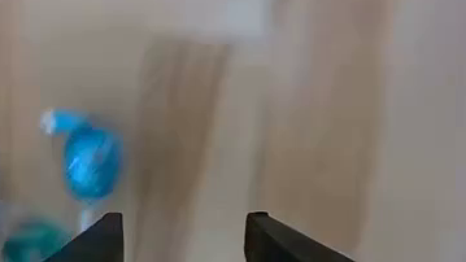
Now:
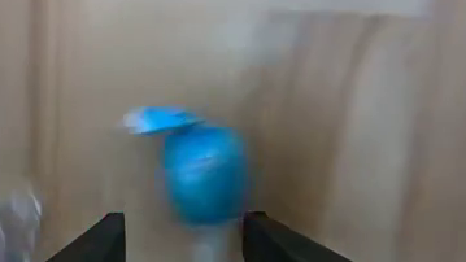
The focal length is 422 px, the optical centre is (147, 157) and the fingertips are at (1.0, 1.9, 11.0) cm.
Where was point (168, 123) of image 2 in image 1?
[67, 127]
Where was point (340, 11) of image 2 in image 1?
[206, 36]
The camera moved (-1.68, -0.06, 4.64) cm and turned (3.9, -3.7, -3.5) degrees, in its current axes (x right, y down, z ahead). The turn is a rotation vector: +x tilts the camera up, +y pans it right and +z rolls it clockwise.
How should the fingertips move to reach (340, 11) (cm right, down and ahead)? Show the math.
In image 1: (206, 36)
Lens distortion: small
With the camera's turn undone = (206, 36) rotated by (-3.9, 3.7, 3.5) degrees = (239, 70)
Disparity in x = 239 − 340 = -101 px
Pixels from centre = 239 − 147 = 92 px
Depth = (focal length × move right − pixels from centre × move ahead) ÷ disparity = (422 × (-1.68) − 92 × 4.64) ÷ (-101) = (-708.96 − 426.88) ÷ (-101) = -1135.84 ÷ (-101) = 11.2 cm
Right of the camera = (x − centre x) × depth ÷ focal length = (340 − 147) × 11.2 ÷ 422 = 5.1 cm
Down from the camera = (y − centre y) × depth ÷ focal length = (11 − 157) × 11.2 ÷ 422 = -3.9 cm
From the fingertips = (right, down, depth) − fingertips = (5.1, -3.9, 11.2) − (1.0, 1.9, 11.0) = (4.1, -5.8, 0.2) cm
Between the fingers? no
